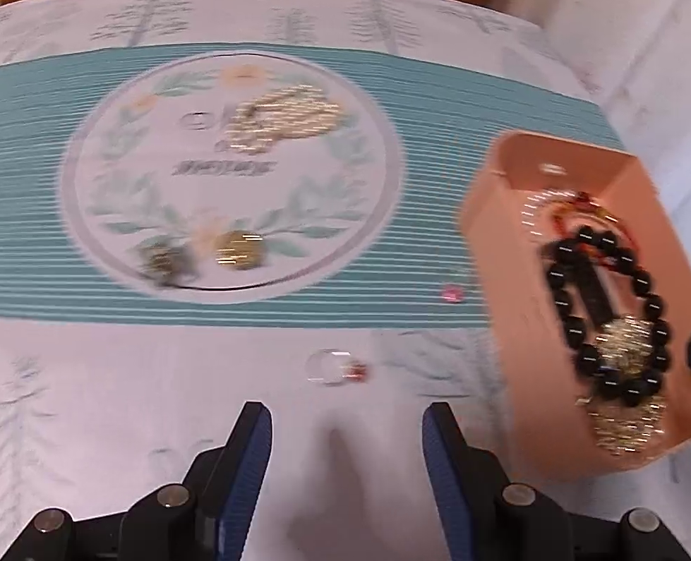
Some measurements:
At what distance from the camera does the surface at <257, 101> appear? [millimetres] No need to be exact. Answer in JSON.

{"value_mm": 257}

Find the distance between the surface at <245, 190> and the camera. [millimetres] No need to be exact. Answer in JSON.

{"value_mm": 220}

So how far away from us is the surface at <685, 301> in this picture? [millimetres] No need to be exact. Answer in JSON.

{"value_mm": 199}

The surface at <93, 159> further away than the surface at <286, 560>? Answer in JSON.

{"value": true}

how far away is the surface at <56, 25> from the camera in this shot
[millimetres] No need to be exact. Answer in JSON.

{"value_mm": 285}

